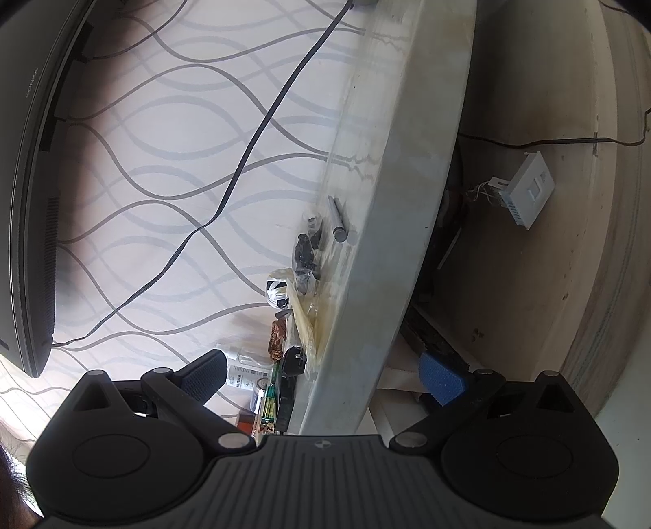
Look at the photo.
**Please give distance of pixel column 257, row 315 from pixel column 484, row 169.
[1] 416 mm
[2] 148 mm
[3] 248 mm
[4] 696 mm**
1

**Is pixel column 129, row 253 or is pixel column 457, row 224 the farther one from the camera?
[1] pixel column 457, row 224
[2] pixel column 129, row 253**
2

**Which is nearer to us in this shot, pixel column 484, row 169 or pixel column 529, row 112?
[1] pixel column 484, row 169
[2] pixel column 529, row 112**
2

**What is the depth value of pixel column 398, row 358?
[1] 198 mm
[2] 91 mm**
1

**Length of the straight line joining pixel column 398, row 358 and pixel column 529, row 112?
[1] 51 mm
[2] 245 mm
[3] 538 mm
[4] 112 mm**
2

**How far from pixel column 457, row 224 is pixel column 228, row 173?
[1] 208 mm
[2] 355 mm**
2

**Estimate the distance from the camera to pixel column 257, row 315.
[1] 519 mm
[2] 824 mm**
1

